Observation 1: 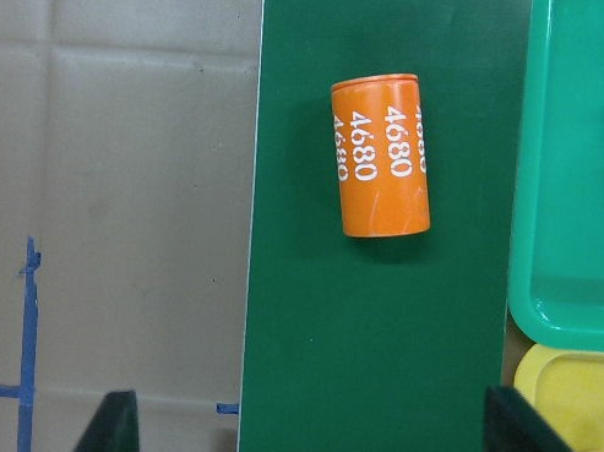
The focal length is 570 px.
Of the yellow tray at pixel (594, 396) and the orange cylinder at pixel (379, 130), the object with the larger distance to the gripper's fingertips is the yellow tray.
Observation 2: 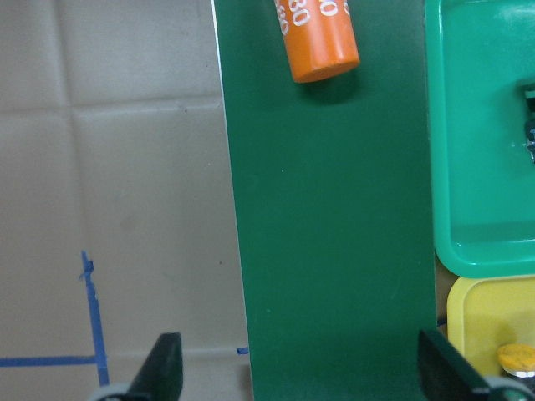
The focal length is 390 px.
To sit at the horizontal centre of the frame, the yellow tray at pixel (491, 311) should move left.
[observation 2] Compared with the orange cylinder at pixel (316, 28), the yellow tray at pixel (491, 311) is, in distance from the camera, farther.
